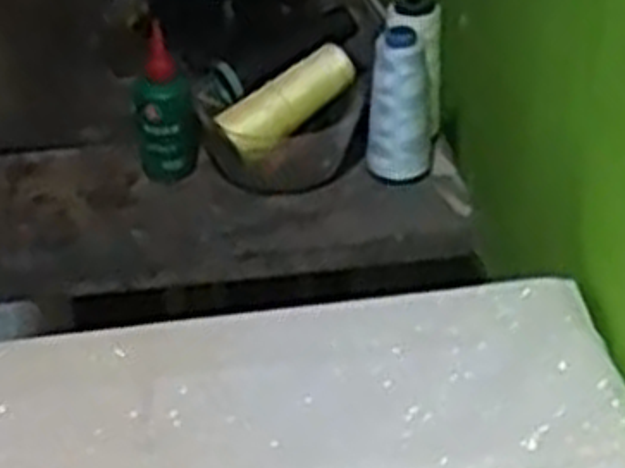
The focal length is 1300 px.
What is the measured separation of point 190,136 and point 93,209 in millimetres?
91

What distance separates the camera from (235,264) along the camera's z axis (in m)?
0.891

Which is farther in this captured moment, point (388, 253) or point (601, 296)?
point (388, 253)

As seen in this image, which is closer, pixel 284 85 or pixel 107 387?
pixel 107 387

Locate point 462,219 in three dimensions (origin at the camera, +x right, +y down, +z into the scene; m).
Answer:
(0.103, -0.010, 0.905)

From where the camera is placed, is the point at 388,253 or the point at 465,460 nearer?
the point at 465,460

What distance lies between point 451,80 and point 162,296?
12.36 inches

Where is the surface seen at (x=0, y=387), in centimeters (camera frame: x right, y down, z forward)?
(-18.7, 9.2, 76.7)

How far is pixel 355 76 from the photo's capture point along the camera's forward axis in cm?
93.6

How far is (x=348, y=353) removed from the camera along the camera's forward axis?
0.781 metres

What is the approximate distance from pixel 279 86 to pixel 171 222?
0.126 metres

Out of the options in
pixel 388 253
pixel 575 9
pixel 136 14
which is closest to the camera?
pixel 575 9

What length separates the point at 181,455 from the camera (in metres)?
0.735

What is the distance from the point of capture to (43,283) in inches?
35.87

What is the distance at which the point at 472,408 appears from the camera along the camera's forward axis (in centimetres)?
74.7

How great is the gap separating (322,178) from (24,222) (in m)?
0.217

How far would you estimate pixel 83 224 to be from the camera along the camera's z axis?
917 millimetres

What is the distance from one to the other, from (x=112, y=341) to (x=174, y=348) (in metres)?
0.041

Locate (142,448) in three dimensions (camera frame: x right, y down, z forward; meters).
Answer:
(-0.098, 0.123, 0.738)

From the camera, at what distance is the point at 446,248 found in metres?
0.911

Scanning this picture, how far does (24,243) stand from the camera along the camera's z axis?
91.5cm

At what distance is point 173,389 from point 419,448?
5.98 inches

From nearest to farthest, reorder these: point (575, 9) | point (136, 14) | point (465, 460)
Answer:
point (465, 460) → point (575, 9) → point (136, 14)
